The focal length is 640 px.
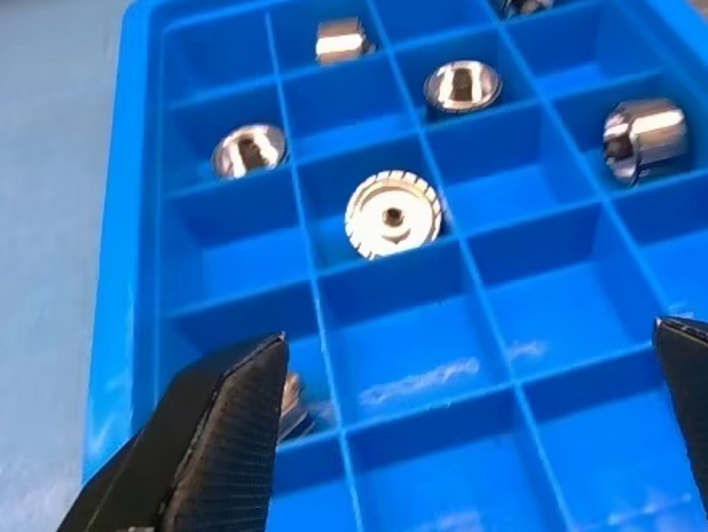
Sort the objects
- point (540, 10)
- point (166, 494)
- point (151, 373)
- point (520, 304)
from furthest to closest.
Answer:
point (540, 10) → point (520, 304) → point (151, 373) → point (166, 494)

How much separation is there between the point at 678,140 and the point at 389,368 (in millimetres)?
142

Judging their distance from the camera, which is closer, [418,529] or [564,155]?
[418,529]

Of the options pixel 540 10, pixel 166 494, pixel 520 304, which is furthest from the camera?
pixel 540 10

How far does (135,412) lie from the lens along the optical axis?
0.176 meters

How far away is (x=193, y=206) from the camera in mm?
257

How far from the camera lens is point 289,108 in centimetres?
28.9

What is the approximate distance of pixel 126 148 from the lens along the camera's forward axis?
9.57 inches

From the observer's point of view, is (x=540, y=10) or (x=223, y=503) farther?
(x=540, y=10)

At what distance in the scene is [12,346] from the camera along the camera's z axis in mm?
277

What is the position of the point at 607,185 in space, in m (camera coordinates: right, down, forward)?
(0.106, -0.034, 0.258)

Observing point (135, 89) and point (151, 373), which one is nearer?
point (151, 373)

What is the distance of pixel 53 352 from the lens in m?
0.271

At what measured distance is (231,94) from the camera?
0.281 metres

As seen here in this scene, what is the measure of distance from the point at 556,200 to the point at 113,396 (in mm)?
183

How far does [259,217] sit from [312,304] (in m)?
0.056

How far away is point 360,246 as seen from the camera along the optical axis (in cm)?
24.6

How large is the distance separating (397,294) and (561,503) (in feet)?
0.320

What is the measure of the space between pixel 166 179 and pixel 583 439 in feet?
0.602

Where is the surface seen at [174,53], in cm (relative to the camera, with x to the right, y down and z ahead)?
(-8.5, -10.1, 30.7)

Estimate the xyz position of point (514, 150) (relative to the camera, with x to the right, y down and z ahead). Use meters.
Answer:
(0.069, -0.050, 0.267)

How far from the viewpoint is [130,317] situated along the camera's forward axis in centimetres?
19.3

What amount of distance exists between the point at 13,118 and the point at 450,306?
27.9 centimetres
